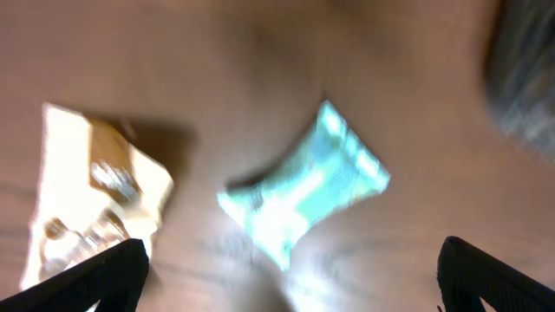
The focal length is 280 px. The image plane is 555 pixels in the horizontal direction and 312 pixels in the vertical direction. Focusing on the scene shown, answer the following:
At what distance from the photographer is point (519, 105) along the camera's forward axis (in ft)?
0.681

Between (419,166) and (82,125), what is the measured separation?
320 millimetres

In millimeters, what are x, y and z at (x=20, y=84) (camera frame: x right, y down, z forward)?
(-242, -67, 261)

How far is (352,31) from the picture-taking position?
24.9 centimetres

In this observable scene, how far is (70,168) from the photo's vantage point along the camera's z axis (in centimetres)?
26.6

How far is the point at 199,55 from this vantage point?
0.254 meters

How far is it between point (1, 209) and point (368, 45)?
39.0 centimetres

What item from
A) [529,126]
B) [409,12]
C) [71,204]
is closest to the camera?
[529,126]

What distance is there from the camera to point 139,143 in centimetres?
26.7

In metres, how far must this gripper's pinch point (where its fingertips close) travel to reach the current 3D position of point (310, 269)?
0.206

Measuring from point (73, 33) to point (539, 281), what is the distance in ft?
1.667

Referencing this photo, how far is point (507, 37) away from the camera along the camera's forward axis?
8.62 inches

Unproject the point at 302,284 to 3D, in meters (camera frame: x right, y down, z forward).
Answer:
(0.023, 0.131, 0.286)

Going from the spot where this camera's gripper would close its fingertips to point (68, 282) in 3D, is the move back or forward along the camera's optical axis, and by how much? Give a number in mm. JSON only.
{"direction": "back", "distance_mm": 31}

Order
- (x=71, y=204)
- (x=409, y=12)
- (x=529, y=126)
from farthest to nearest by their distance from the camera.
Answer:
(x=71, y=204), (x=409, y=12), (x=529, y=126)

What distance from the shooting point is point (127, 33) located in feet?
0.827

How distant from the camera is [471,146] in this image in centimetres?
26.2

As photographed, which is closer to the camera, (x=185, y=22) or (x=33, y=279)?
(x=185, y=22)

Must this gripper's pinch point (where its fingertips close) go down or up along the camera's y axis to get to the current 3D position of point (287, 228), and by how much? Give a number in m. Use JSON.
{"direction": "down", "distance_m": 0.027}

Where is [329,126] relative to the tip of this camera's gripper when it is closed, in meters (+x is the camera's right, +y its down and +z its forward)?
(0.045, -0.060, 0.158)

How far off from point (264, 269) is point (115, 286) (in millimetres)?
220

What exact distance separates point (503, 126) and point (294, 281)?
24.0 cm

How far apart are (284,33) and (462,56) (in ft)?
0.527

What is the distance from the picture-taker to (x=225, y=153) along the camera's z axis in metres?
0.267

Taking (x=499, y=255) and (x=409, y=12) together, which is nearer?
(x=409, y=12)

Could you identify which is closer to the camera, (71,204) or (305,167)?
(305,167)

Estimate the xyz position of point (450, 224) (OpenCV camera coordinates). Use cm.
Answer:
(16.7, 6.6, 27.3)
